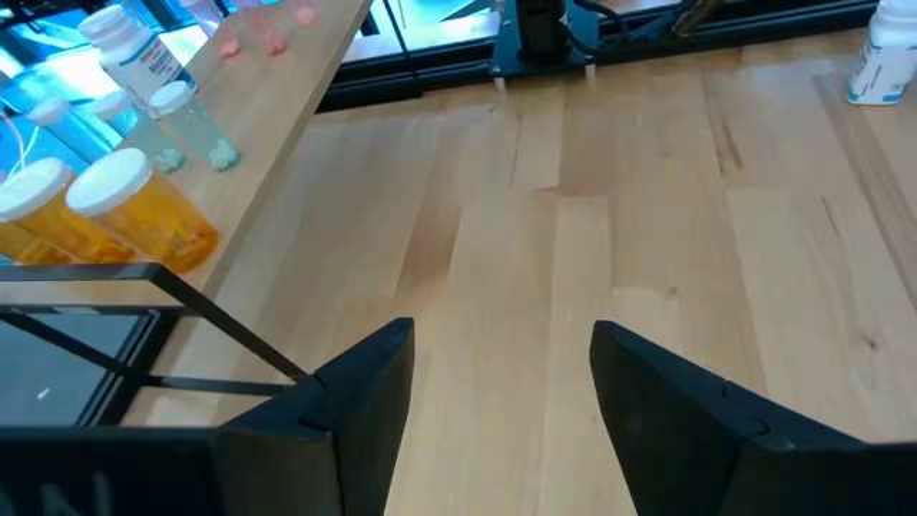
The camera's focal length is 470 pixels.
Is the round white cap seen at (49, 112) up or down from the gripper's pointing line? up
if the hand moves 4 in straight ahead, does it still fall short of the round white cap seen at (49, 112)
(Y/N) Y
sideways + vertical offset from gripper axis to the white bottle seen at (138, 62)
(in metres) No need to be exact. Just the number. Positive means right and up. (-0.29, 0.08)
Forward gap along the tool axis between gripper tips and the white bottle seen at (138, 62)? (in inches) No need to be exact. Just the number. 13
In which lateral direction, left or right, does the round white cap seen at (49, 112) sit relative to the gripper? left
